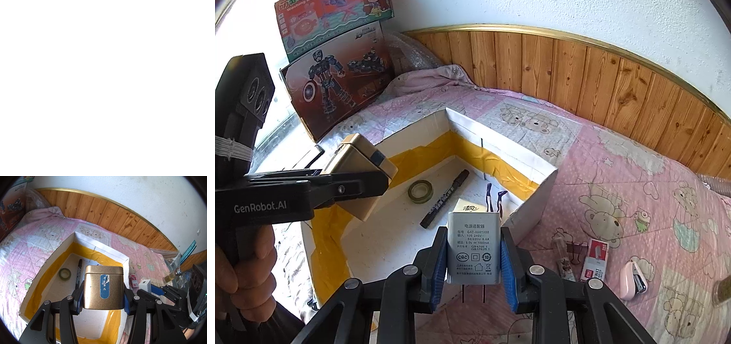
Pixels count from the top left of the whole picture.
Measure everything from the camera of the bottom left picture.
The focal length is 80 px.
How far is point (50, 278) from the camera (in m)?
0.210
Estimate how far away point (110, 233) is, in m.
0.573
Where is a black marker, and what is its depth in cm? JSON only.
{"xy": [79, 274], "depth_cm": 28.8}
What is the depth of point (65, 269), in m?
0.280
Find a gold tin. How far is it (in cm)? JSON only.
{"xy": [103, 288], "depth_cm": 8.7}
